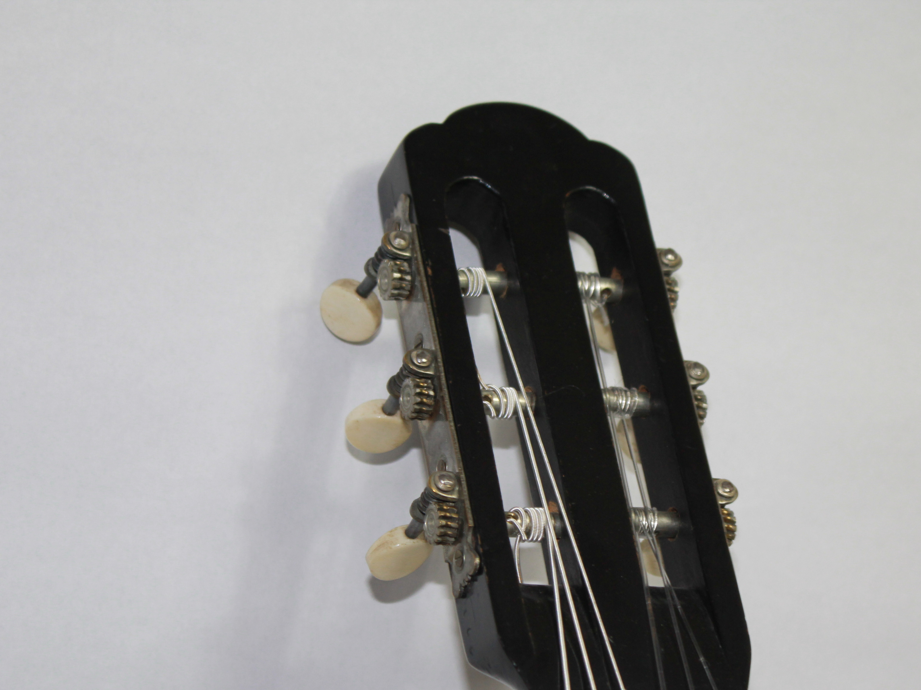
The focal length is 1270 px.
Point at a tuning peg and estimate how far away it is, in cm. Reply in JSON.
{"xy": [420, 530], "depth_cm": 29.0}
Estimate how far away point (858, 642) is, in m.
0.381
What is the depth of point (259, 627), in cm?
31.9
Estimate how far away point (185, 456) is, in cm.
32.2
